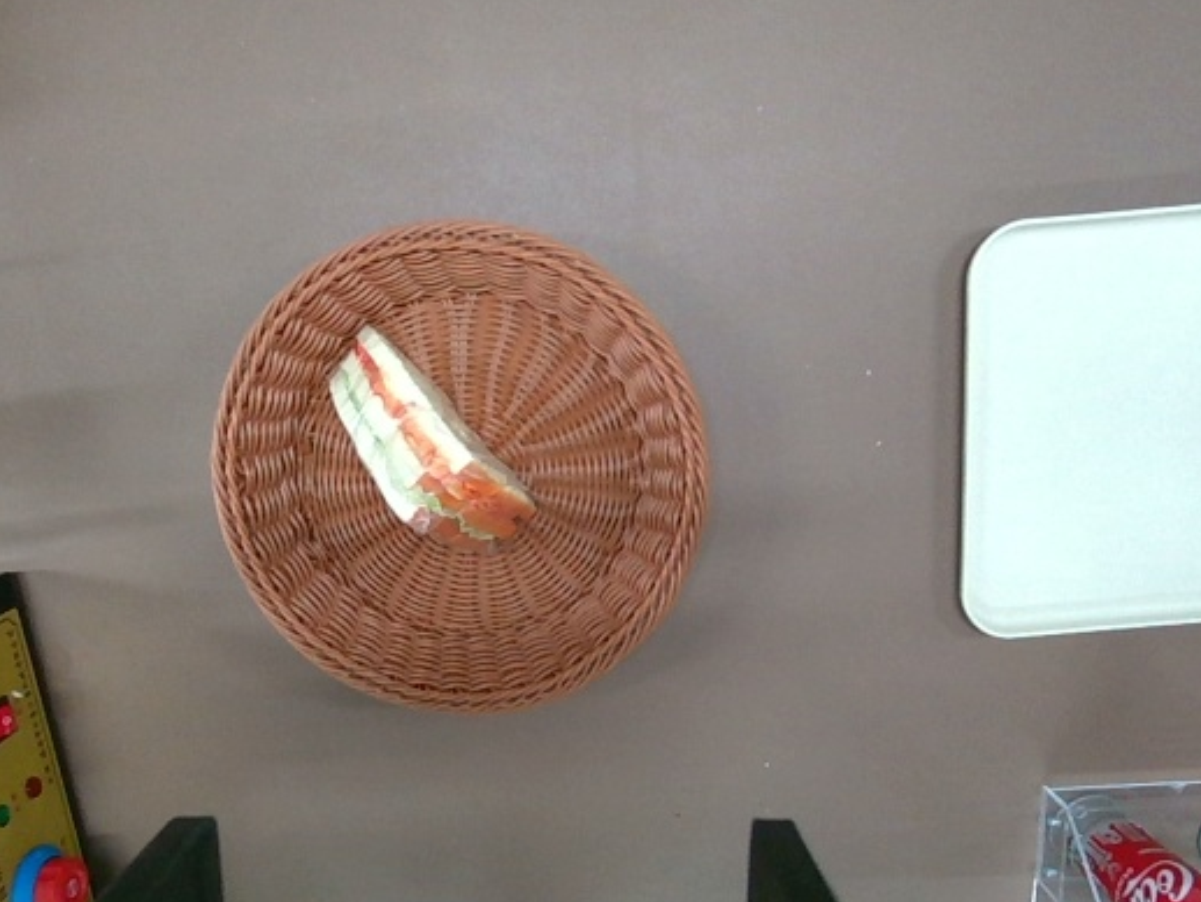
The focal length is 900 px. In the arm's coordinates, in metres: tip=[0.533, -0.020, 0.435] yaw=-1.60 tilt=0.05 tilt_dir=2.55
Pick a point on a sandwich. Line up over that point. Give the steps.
Sandwich: pixel (428, 440)
Where the gripper would land: (553, 491)
Error right in the picture ≈ -0.062 m
Error up in the picture ≈ 0.041 m
Picture right, in the arm's axes = (cos(yaw), sin(yaw)) = (cos(-1.60), sin(-1.60)) = (-0.029, -1.000)
Picture up, in the arm's axes = (-sin(yaw), cos(yaw)) = (1.000, -0.029)
Move = error right · picture right + error up · picture up = -0.062 · (-0.029, -1.000) + 0.041 · (1.000, -0.029) = (0.043, 0.061) m
Goal = tip + move = (0.533, -0.020) + (0.043, 0.061) = (0.576, 0.041) m
Length of the move = √(0.043² + 0.061²) = 0.075 m
Already lined up (within 0.02 m)? 0.075 ≥ 0.02, so no
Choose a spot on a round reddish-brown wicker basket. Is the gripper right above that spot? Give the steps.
Round reddish-brown wicker basket: pixel (577, 603)
Where the gripper would land: (553, 491)
Error right in the picture ≈ 0.014 m
Error up in the picture ≈ -0.073 m
Picture right, in the arm's axes = (cos(yaw), sin(yaw)) = (cos(-1.60), sin(-1.60)) = (-0.029, -1.000)
Picture up, in the arm's axes = (-sin(yaw), cos(yaw)) = (1.000, -0.029)
Move = error right · picture right + error up · picture up = 0.014 · (-0.029, -1.000) + (-0.073) · (1.000, -0.029) = (-0.073, -0.012) m
Goal = tip + move = (0.533, -0.020) + (-0.073, -0.012) = (0.460, -0.032) m
Length of the move = √((-0.073)² + (-0.012)²) = 0.074 m
Lined up (within 0.02 m)? 0.074 ≥ 0.02, so no
